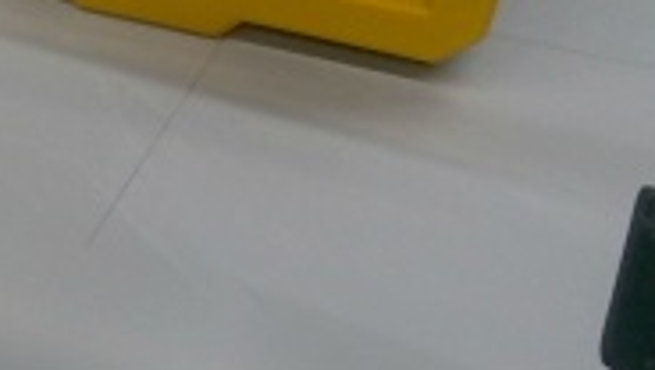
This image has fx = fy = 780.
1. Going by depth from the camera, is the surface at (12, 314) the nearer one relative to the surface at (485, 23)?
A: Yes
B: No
A
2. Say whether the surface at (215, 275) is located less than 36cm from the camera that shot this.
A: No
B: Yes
B
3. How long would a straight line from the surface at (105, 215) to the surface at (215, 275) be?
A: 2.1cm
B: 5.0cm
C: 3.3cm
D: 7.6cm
C
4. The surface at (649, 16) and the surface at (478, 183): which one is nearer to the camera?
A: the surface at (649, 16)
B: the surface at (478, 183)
B
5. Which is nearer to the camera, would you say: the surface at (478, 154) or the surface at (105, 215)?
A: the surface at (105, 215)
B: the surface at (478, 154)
A
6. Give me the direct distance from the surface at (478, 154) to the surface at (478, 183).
1.1cm
